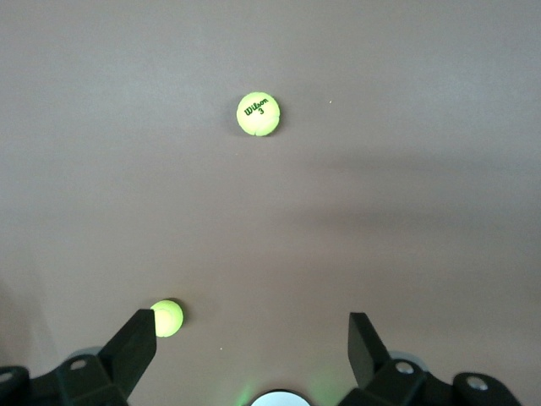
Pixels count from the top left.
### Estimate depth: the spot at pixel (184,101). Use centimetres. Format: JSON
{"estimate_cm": 55.7}

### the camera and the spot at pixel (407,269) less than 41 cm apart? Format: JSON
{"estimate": false}

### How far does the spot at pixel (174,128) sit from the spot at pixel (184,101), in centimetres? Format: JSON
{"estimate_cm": 4.9}

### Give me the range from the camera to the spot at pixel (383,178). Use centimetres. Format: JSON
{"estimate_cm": 58.4}

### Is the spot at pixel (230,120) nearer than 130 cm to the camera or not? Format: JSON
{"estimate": true}

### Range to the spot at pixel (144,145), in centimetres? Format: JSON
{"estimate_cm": 57.8}

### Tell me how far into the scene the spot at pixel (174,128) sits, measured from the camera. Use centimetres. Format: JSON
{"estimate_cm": 56.9}

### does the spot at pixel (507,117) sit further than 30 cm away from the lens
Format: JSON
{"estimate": true}

